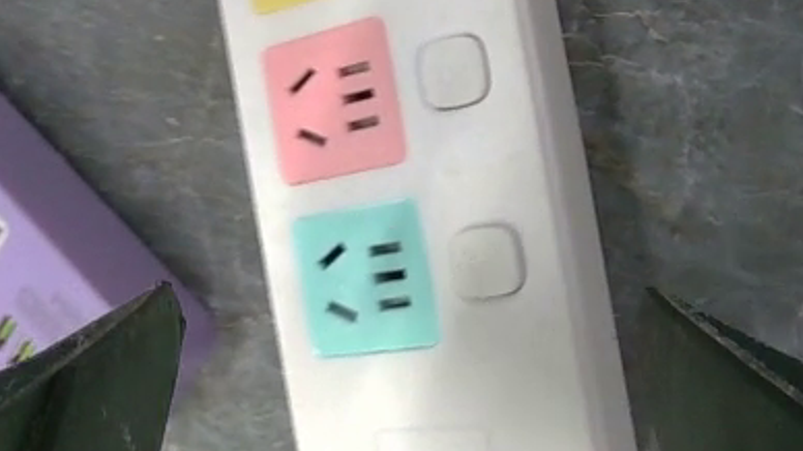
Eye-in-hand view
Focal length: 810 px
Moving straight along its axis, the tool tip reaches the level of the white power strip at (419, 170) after 4 cm.
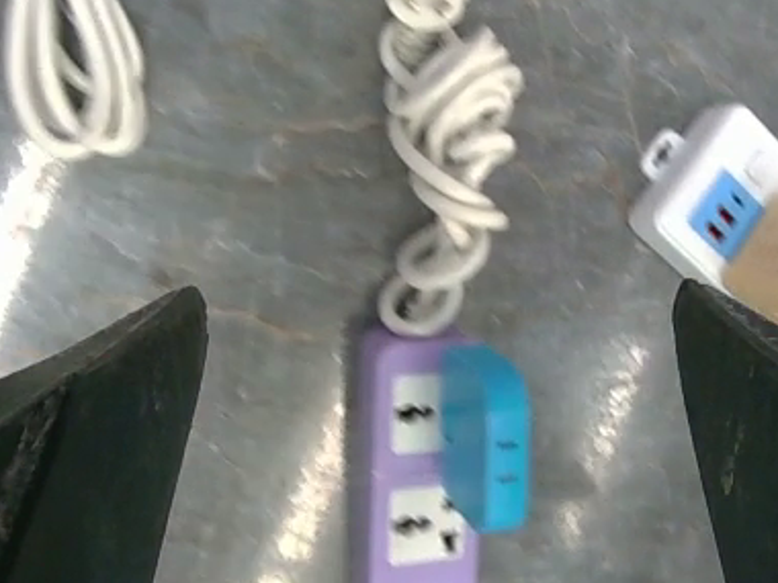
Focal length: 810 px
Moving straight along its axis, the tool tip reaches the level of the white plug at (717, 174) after 18 cm.
